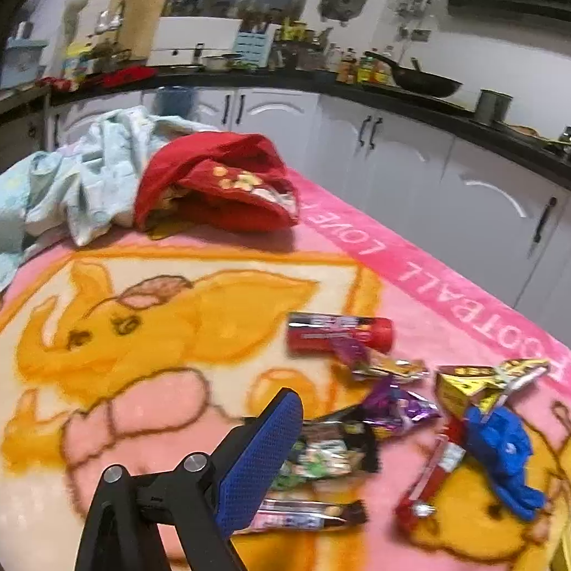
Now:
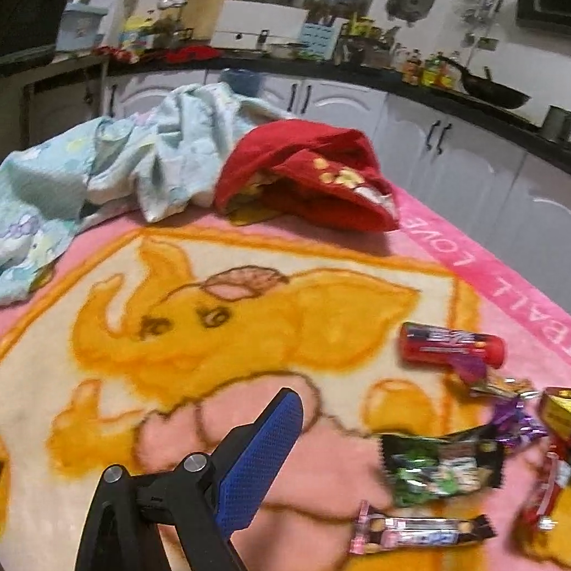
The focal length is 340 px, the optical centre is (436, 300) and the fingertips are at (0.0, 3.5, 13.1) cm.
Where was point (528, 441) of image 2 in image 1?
[412, 422]
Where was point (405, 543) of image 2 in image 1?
[272, 524]
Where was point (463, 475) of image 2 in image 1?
[332, 458]
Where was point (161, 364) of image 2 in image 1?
[83, 371]
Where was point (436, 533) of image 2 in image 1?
[301, 516]
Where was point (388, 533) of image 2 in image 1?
[257, 515]
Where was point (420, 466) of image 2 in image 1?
[292, 450]
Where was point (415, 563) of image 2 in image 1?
[289, 547]
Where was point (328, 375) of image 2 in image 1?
[219, 368]
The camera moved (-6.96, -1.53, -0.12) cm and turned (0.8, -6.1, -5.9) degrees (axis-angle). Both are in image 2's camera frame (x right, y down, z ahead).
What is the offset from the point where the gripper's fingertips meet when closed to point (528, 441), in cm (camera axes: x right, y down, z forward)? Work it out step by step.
Match in image 1: (412, 422)
Lens distortion: too large to triangulate
Depth: about 22.8 cm
Right of the camera: about 6.8 cm
Down from the camera: about 10.3 cm
Offset = (right, down, depth) - fingertips = (6.8, 10.3, 22.8) - (0.0, 3.5, 13.1) = (6.8, 6.8, 9.7) cm
Between the fingers? no
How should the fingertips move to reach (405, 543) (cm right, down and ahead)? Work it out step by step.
Match in image 1: (272, 524)
Lens distortion: too large to triangulate
Depth: about 14.7 cm
Right of the camera: about -1.7 cm
Down from the camera: about 13.0 cm
Offset = (right, down, depth) - fingertips = (-1.7, 13.0, 14.7) - (0.0, 3.5, 13.1) = (-1.7, 9.5, 1.6) cm
Between the fingers? no
